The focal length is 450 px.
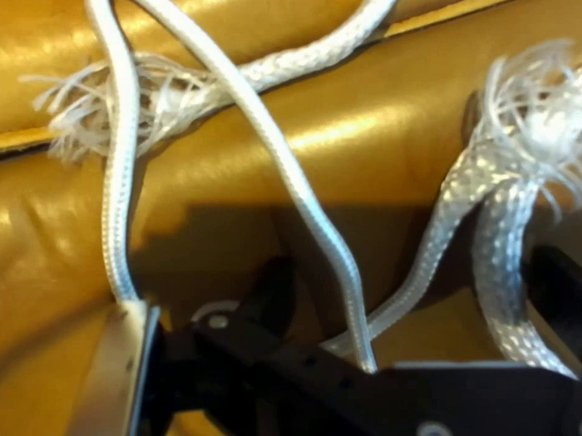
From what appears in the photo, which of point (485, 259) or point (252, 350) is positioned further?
point (485, 259)

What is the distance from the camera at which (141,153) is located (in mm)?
140

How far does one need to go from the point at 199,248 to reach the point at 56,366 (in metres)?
0.059

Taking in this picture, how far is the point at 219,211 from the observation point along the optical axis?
14.5 centimetres

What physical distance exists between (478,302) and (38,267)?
0.460 feet

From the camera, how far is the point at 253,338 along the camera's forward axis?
10.4 centimetres

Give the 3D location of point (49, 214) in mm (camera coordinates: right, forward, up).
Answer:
(-72, 142, 1)

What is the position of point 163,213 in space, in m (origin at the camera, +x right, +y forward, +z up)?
(-0.039, 0.144, 0.001)

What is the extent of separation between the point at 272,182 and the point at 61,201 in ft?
0.208

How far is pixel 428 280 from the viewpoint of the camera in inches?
5.63

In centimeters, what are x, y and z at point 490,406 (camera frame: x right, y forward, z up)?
(3.6, 7.9, -3.4)

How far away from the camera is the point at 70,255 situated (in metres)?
0.146

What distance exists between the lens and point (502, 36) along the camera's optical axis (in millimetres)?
138

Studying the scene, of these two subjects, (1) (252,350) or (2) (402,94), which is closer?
(1) (252,350)

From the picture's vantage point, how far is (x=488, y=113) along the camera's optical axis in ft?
0.429

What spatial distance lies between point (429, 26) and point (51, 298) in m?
0.148

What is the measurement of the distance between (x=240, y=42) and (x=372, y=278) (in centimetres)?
8.6

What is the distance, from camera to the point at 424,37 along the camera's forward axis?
0.142 m

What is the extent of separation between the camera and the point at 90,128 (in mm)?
141

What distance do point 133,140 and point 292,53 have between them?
5.3 cm

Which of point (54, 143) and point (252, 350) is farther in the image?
point (54, 143)
